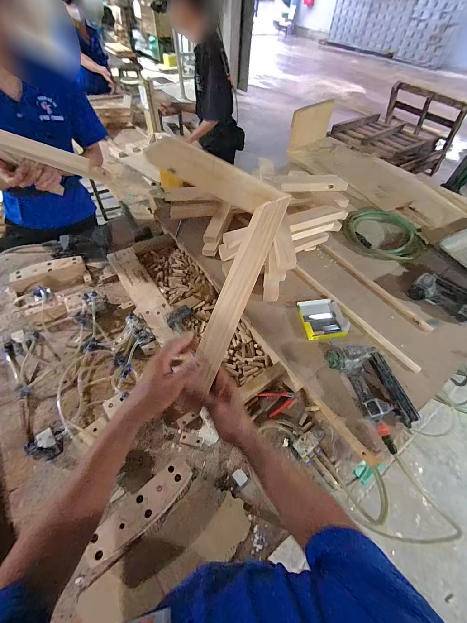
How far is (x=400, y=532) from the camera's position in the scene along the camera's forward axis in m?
1.260

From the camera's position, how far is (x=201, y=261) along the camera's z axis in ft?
3.437

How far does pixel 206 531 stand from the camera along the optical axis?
0.613 metres

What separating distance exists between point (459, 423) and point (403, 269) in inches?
49.45

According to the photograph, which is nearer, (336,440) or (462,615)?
(336,440)

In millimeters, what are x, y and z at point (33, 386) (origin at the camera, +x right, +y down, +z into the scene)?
(-618, 231, 790)

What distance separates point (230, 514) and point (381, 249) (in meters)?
1.099

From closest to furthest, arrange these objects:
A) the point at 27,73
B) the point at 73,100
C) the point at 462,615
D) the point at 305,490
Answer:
the point at 305,490 < the point at 27,73 < the point at 73,100 < the point at 462,615

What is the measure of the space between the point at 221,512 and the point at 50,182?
1.120 meters

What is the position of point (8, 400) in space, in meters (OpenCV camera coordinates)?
(-0.682, 0.268, 0.776)

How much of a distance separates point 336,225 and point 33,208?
1.300 meters

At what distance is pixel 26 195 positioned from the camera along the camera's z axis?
104.2 centimetres

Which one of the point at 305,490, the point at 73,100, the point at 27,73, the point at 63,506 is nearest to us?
the point at 63,506

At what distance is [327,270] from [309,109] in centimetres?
103.4

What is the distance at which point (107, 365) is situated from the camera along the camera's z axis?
0.840 m

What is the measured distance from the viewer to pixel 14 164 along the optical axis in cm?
70.9

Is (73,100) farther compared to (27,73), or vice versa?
(73,100)

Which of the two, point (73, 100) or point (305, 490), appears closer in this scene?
point (305, 490)

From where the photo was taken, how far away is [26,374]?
815 millimetres

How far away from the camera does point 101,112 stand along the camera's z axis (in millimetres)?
1889

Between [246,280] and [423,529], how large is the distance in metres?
1.658

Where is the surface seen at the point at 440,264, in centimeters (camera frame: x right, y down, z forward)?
(79.8, -18.2, 98.5)

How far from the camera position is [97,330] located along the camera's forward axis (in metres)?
0.910
